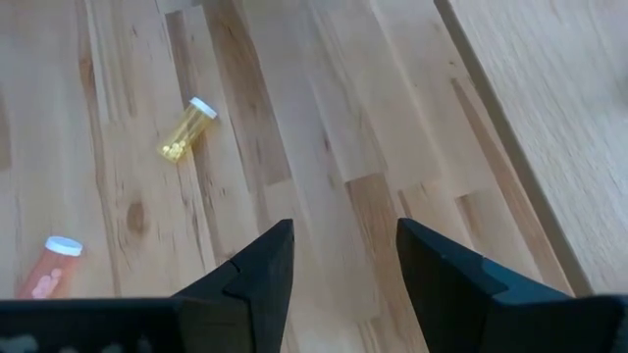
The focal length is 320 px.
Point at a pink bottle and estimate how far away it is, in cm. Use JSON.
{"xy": [51, 267], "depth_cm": 28.8}
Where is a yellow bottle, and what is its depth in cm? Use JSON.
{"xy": [187, 127], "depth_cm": 31.3}
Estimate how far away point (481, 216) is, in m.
0.284
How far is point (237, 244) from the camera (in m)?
0.287
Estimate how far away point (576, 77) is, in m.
0.154
